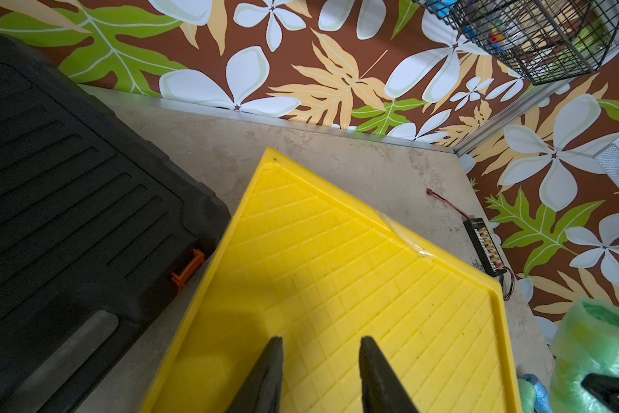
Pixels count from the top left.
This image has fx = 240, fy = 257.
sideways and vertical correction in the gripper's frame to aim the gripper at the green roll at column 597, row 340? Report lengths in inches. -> right by 8.1 and down by 2.9
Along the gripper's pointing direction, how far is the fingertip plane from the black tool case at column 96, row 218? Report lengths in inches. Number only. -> 4.6
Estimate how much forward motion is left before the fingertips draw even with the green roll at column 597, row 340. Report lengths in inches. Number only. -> 2.3
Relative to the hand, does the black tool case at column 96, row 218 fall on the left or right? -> left
